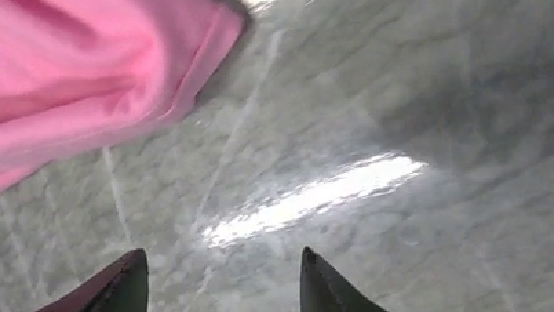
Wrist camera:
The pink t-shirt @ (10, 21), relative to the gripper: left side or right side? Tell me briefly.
From what I can see, left.
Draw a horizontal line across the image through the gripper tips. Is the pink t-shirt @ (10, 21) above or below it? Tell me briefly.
In the image, the pink t-shirt @ (10, 21) is above the gripper tips.
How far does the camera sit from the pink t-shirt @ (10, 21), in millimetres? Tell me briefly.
182mm.
